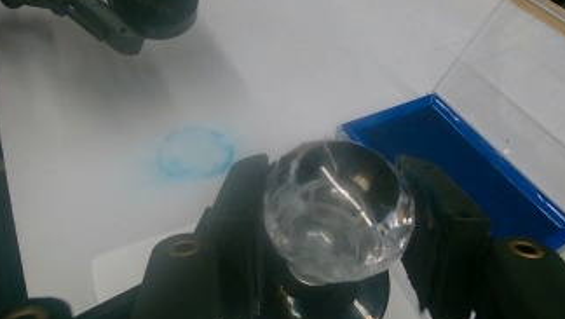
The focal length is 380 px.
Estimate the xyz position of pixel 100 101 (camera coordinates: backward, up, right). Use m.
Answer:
(-0.276, 0.041, -0.129)

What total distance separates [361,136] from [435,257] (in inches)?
6.93

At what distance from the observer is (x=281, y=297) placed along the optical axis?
0.10 m

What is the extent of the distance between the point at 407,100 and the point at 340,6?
0.14 meters

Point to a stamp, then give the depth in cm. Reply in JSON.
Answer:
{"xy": [337, 203], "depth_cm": 8.1}

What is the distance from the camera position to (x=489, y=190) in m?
0.23

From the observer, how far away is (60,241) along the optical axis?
0.21m

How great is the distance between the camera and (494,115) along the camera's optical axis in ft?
0.96

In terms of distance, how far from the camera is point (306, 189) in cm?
8.4

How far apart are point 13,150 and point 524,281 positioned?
0.28 metres

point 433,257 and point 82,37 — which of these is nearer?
point 433,257

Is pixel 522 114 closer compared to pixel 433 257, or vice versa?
pixel 433 257

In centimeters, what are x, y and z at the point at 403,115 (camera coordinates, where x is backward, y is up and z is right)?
(-26.6, 3.1, 8.6)

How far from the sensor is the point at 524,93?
315 millimetres

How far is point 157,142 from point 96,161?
0.04m

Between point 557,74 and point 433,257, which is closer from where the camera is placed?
point 433,257

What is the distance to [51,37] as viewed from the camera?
32.0cm

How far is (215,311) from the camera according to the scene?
0.188 feet
